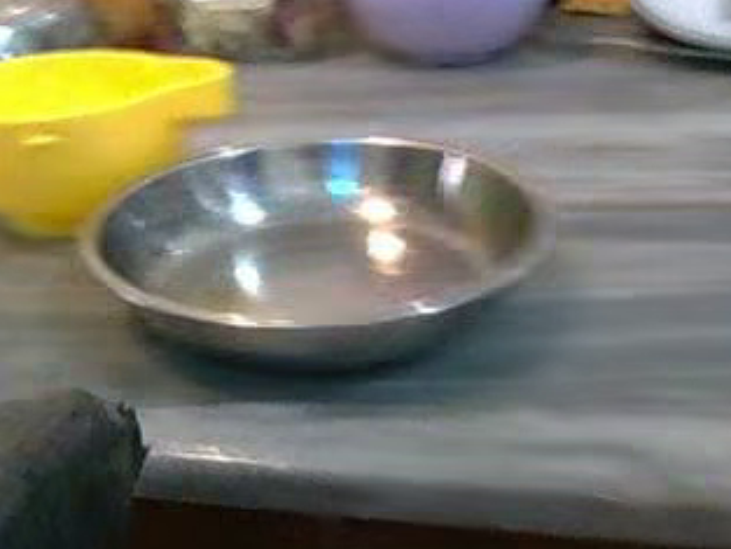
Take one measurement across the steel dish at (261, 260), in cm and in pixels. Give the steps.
Real span ≈ 15.4 cm
Endpoints: (94, 273), (550, 238)
Span in pixels = √((550 − 94)² + (273 − 238)²) = 457 px
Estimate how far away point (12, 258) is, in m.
0.392
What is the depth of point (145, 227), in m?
0.340
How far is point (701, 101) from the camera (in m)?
0.555
